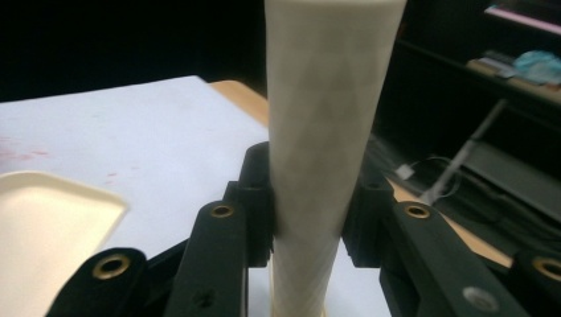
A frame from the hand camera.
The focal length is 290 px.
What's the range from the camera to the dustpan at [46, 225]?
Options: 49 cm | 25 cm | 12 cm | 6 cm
25 cm
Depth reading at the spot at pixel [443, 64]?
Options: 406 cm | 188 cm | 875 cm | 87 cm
87 cm
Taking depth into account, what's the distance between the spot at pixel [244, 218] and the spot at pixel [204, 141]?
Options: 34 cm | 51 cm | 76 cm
34 cm
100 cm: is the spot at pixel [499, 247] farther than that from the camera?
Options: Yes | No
Yes
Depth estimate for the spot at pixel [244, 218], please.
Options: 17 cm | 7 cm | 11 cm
7 cm
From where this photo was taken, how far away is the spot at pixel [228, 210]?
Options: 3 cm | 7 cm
7 cm
